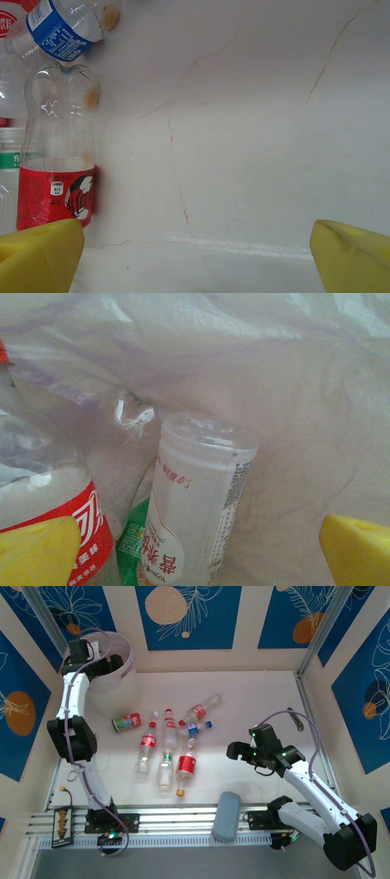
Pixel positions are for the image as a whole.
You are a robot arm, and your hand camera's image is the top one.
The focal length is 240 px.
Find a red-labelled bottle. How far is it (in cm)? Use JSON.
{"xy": [57, 177], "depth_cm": 22.2}
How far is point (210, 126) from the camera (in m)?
0.216
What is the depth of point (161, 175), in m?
0.240
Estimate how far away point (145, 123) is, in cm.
24.6
